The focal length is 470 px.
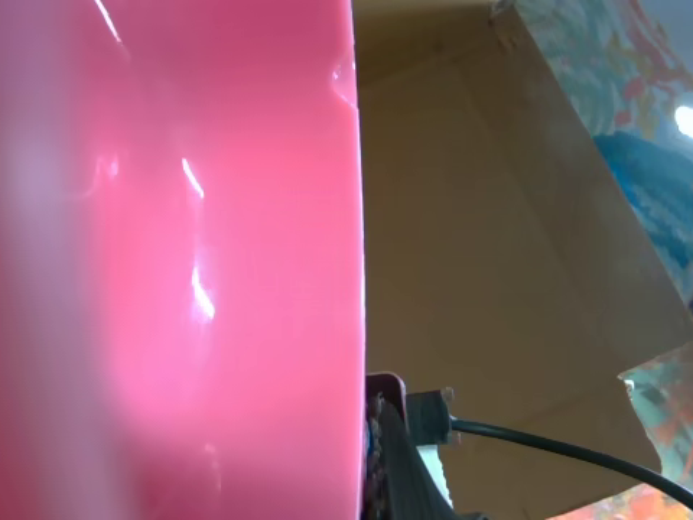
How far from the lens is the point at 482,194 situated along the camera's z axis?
79.9cm

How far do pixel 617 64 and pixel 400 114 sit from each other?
2.380 metres

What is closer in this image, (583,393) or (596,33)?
(583,393)

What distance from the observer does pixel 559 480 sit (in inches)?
28.90

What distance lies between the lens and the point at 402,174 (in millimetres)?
829

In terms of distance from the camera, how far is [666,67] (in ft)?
8.030

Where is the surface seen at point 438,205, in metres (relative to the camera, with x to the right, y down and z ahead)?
(0.160, -0.094, 0.811)

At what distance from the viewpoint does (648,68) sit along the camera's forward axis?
2491 mm

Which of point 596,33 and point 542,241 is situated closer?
point 542,241

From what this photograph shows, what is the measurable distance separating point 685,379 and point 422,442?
9.033 feet

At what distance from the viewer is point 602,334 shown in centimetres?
73.6

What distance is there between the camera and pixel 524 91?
0.801 m

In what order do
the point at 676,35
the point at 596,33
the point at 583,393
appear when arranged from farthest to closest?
the point at 596,33
the point at 676,35
the point at 583,393

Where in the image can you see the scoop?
(129,260)

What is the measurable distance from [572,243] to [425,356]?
307 mm

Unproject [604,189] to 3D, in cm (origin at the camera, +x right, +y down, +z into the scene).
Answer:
(42.4, -11.5, 75.5)

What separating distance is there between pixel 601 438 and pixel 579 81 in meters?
2.495

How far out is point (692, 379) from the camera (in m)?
2.303
